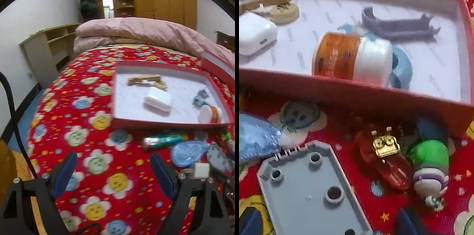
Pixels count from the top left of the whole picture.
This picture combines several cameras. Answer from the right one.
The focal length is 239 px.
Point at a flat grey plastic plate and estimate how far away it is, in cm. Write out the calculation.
Pixel: (314, 209)
Endpoints: (273, 226), (353, 189)
Span in pixels = √((353 − 273)² + (226 − 189)²) = 88 px
Physical span ≈ 4.6 cm
Distance from the camera = focal length × physical span / span in pixels = 239 × 4.6 / 88 = 12.5 cm
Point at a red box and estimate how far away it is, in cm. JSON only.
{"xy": [314, 92], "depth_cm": 14.4}
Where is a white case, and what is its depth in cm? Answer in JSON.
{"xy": [249, 35], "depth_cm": 18.1}
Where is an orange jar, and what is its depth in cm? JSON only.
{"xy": [353, 58], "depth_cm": 12.6}
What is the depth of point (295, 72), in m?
0.177
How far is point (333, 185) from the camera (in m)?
0.127
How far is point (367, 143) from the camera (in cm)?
13.1
